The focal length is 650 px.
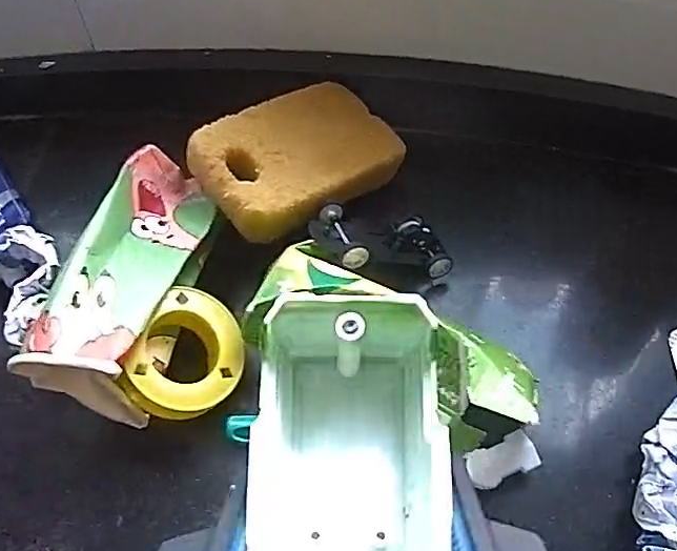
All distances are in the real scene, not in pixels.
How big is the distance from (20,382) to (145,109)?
194mm

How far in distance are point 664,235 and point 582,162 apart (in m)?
0.07

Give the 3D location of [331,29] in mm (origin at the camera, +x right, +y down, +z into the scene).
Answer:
(-4, -140, 348)

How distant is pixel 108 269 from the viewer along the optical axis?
0.27m

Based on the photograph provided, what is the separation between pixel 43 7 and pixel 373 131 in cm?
22.8

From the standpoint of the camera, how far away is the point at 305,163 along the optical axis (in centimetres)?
30.9

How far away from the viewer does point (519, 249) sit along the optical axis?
329 millimetres

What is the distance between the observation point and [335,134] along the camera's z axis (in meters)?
0.33

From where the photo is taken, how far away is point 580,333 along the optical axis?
30.0 centimetres

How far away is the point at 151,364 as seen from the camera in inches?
11.32

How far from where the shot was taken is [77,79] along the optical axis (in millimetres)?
384

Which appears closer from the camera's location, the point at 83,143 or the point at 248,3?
the point at 248,3

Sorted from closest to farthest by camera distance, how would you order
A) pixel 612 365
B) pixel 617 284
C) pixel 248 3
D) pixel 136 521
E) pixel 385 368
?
1. pixel 385 368
2. pixel 136 521
3. pixel 612 365
4. pixel 617 284
5. pixel 248 3

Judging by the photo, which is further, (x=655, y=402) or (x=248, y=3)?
(x=248, y=3)

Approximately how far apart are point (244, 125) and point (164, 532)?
0.20m

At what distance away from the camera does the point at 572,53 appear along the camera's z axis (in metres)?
0.33

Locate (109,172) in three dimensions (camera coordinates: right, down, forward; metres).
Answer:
(-0.141, -0.065, 0.378)
